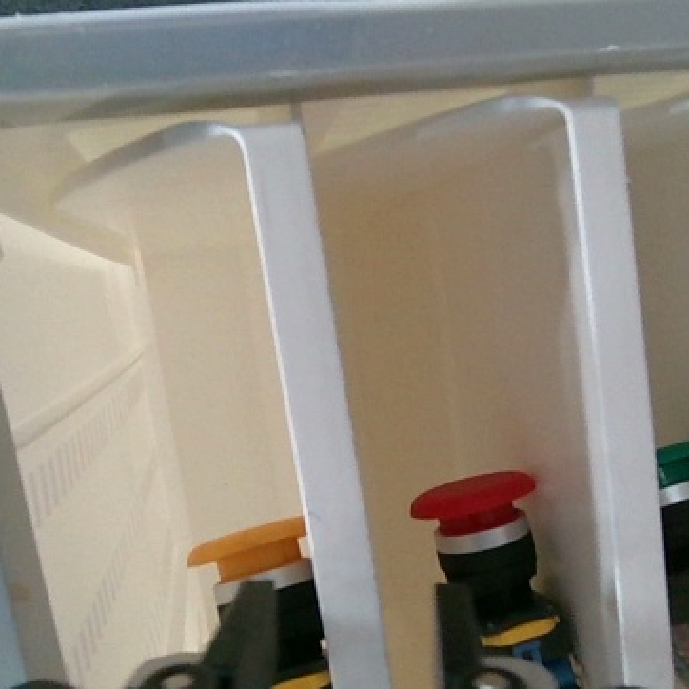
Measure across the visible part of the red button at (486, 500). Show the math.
Physical size ≈ 3.6 cm
Edges: (413, 516), (534, 491)
Size in pixels = √((534 − 413)² + (516 − 491)²) = 124 px
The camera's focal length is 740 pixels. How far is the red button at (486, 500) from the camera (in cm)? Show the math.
Distance = focal length × physical size / size in pixels = 740 × 3.6 / 124 = 21.5 cm
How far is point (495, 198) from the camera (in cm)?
20.8
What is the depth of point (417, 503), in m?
0.219
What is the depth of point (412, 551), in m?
0.260
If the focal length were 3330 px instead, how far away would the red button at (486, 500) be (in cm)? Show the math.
Distance = focal length × physical size / size in pixels = 3330 × 3.6 / 124 = 96.7 cm
